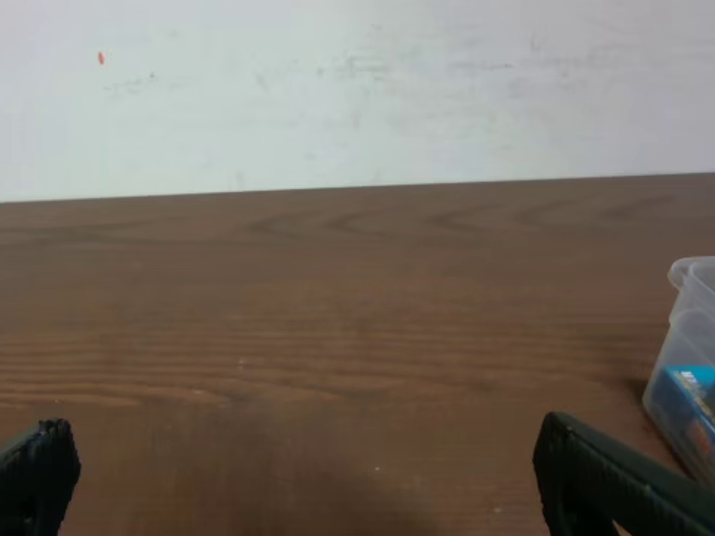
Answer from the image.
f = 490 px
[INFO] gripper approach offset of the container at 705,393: 0.128 m
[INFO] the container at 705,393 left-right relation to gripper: Right
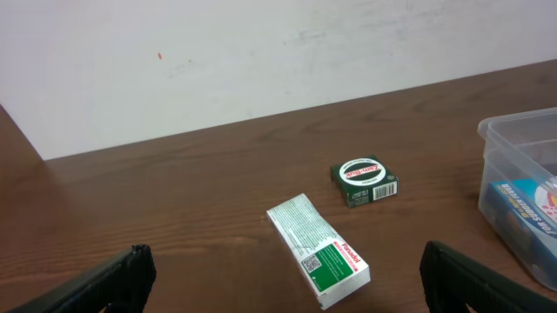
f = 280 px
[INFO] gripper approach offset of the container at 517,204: 0.128 m
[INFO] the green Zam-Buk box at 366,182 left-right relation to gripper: Right
